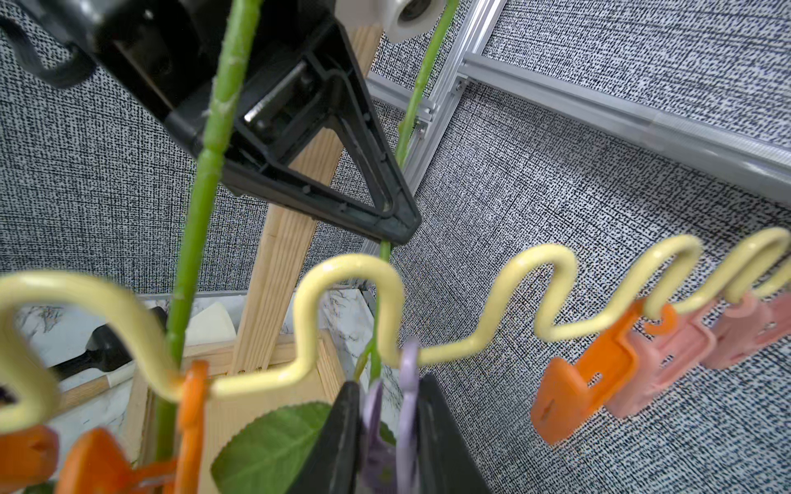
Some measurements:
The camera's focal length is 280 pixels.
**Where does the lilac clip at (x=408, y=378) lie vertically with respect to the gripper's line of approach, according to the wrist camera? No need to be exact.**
Up by 2 centimetres

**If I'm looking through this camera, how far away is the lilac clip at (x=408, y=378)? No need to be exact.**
8 centimetres

